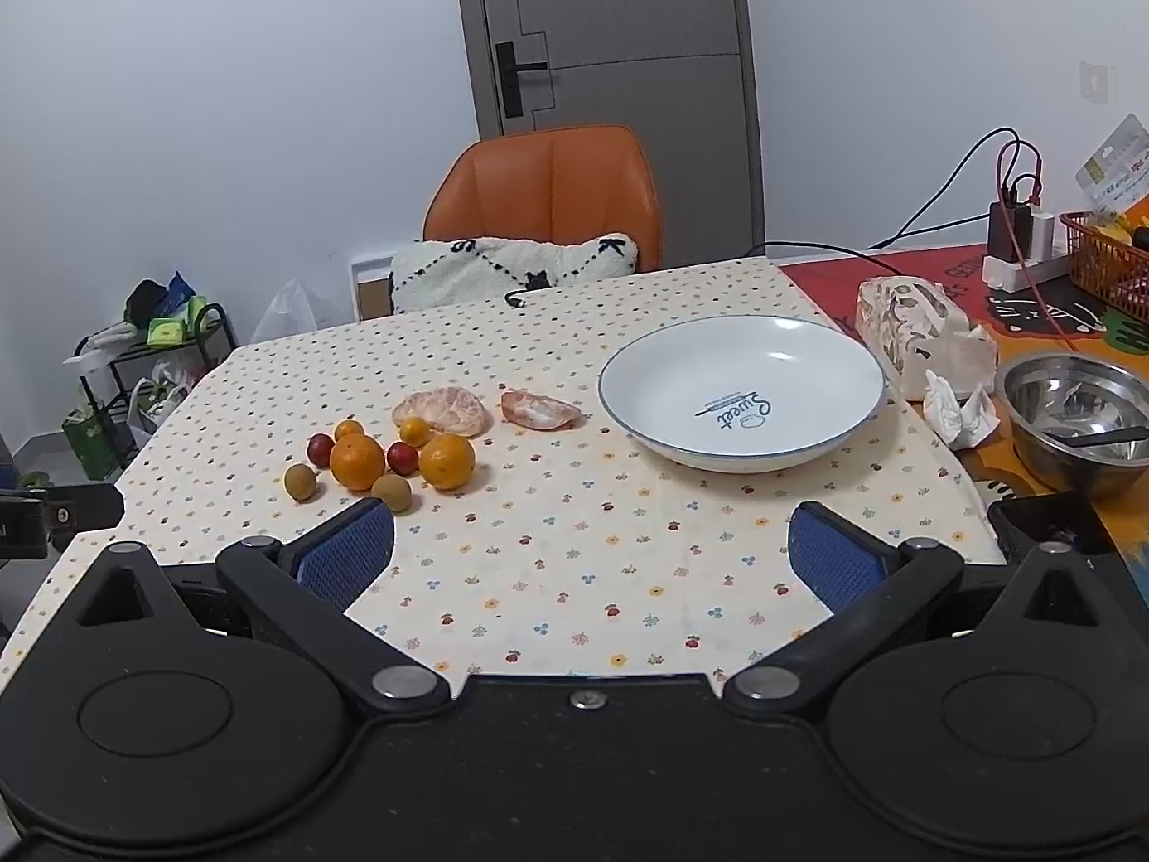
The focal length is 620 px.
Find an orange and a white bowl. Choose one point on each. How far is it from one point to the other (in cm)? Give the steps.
Orange: at (447, 457), depth ~ 40.3 cm
White bowl: at (742, 394), depth ~ 47.0 cm
Offset across the image ~ 21.7 cm
Depth offset = 47.0 - 40.3 = 6.7 cm
Distance = sqrt(offset across the image**2 + depth offset**2) = sqrt(21.7**2 + 6.7**2) = 22.7 cm
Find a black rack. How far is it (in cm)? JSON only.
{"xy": [112, 412], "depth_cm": 180.5}
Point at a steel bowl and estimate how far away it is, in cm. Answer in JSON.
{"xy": [1055, 394], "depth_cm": 36.0}
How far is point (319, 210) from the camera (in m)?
1.823
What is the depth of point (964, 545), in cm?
29.4
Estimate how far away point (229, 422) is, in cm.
54.5
